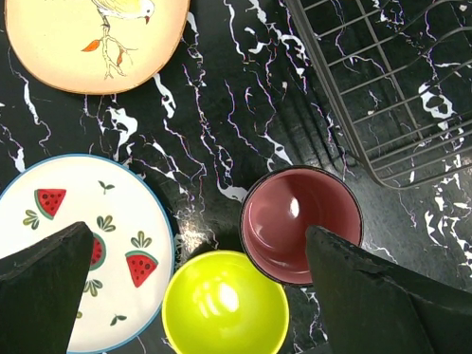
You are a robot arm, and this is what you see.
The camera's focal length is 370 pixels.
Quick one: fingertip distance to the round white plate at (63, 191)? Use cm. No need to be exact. About 29 cm.
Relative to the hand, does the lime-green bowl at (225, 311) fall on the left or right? Right.
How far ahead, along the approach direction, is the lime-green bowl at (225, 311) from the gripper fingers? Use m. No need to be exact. About 0.06 m.
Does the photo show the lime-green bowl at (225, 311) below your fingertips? Yes.
